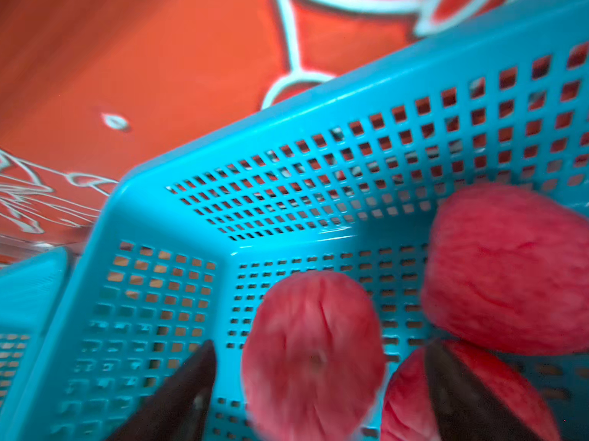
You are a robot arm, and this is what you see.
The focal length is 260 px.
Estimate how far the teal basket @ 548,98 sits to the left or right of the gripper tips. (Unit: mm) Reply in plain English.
Roughly 90 mm right for the teal basket @ 548,98.
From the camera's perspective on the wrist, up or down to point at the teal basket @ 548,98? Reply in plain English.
Shift up, then it points at the teal basket @ 548,98.
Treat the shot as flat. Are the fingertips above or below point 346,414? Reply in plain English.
In the shot, the fingertips are above point 346,414.
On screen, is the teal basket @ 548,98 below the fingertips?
No.
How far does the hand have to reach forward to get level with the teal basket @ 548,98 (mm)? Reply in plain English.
48 mm.
